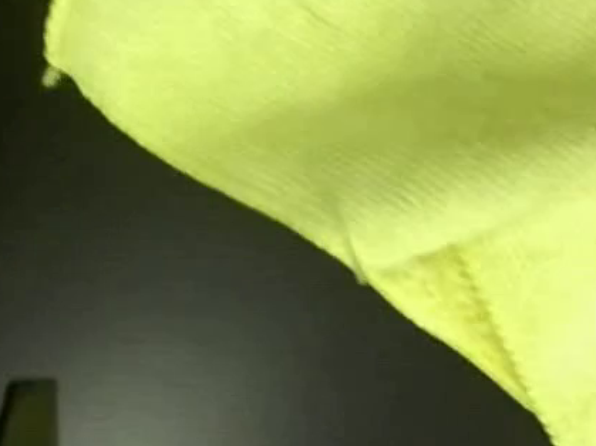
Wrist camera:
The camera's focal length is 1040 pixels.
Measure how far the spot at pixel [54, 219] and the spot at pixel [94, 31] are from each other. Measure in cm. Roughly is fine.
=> roughly 5 centimeters
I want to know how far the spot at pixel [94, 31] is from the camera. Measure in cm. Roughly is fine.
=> It's about 23 centimeters away.
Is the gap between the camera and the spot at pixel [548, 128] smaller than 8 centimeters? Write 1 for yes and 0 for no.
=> 0
